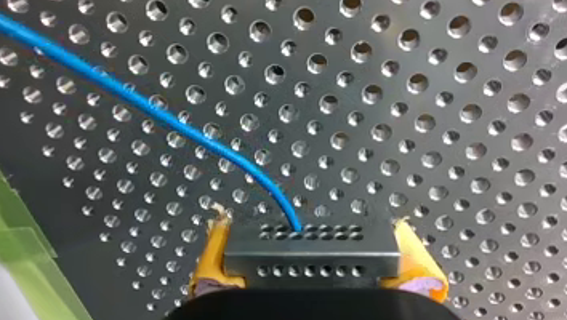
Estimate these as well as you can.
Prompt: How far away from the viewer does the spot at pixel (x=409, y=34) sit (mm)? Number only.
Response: 204

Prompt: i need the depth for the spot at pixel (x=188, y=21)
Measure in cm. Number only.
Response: 21.5

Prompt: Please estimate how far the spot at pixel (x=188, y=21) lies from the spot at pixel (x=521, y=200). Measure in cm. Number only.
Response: 18.0

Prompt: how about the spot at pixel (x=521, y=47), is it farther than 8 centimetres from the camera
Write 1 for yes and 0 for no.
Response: 1

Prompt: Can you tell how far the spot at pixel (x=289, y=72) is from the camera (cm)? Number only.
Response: 21.8

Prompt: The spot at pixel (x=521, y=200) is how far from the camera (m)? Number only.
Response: 0.235

